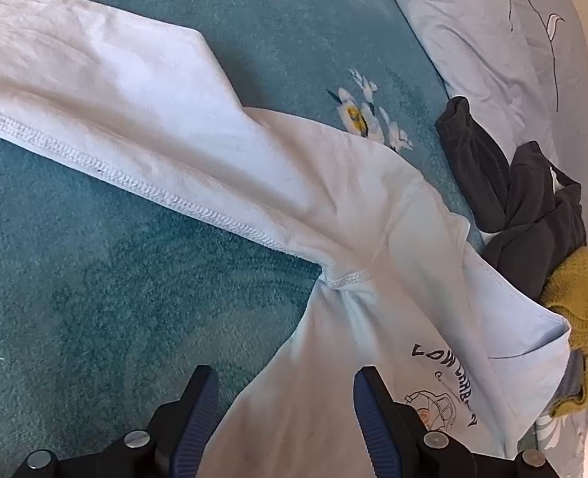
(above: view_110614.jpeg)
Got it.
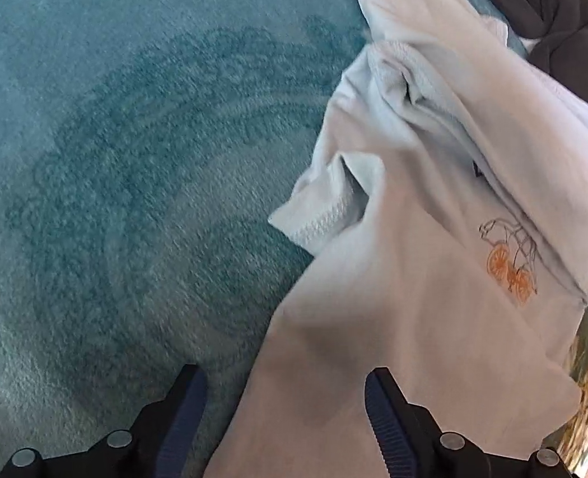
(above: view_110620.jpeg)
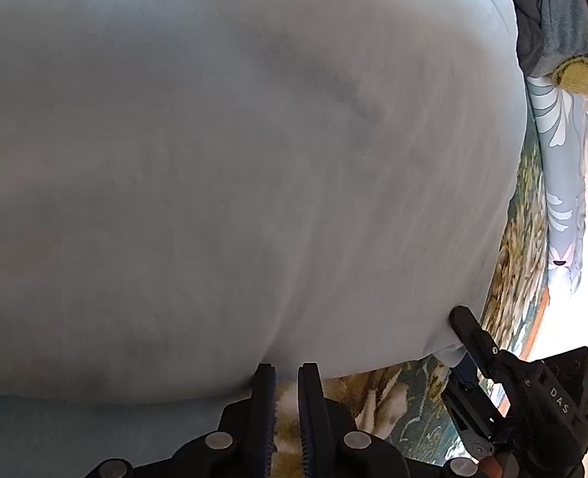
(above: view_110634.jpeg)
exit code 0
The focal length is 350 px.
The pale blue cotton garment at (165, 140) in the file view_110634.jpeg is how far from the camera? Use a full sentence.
The pale blue cotton garment at (165, 140) in the file view_110634.jpeg appears at a camera distance of 8.6 centimeters.

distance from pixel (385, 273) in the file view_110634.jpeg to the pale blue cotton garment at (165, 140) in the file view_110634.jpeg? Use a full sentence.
A straight line from pixel (385, 273) in the file view_110634.jpeg to the pale blue cotton garment at (165, 140) in the file view_110634.jpeg would be 11.7 centimeters long.

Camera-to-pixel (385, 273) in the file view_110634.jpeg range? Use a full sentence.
Along the camera's viewing axis, pixel (385, 273) in the file view_110634.jpeg is 16.2 centimeters out.

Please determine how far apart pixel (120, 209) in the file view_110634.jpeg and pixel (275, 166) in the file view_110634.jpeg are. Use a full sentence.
The distance from pixel (120, 209) in the file view_110634.jpeg to pixel (275, 166) in the file view_110634.jpeg is 5.1 centimeters.

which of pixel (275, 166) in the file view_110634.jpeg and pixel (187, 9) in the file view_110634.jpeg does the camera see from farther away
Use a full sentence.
Measured from the camera, the farther of pixel (275, 166) in the file view_110634.jpeg and pixel (187, 9) in the file view_110634.jpeg is pixel (275, 166) in the file view_110634.jpeg.

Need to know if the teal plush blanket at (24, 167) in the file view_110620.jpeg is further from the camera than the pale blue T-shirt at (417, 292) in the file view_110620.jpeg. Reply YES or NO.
NO.

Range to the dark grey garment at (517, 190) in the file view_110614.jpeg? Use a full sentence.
Judging by eye, the dark grey garment at (517, 190) in the file view_110614.jpeg is 37.4 centimeters from the camera.

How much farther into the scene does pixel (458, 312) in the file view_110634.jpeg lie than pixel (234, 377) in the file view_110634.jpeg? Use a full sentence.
The additional distance from the camera to pixel (458, 312) in the file view_110634.jpeg, beyond pixel (234, 377) in the file view_110634.jpeg, is 10.6 centimeters.

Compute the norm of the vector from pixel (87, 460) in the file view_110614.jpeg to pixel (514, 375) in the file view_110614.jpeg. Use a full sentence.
The estimated distance from pixel (514, 375) in the file view_110614.jpeg to pixel (87, 460) in the file view_110614.jpeg is 34.7 centimeters.

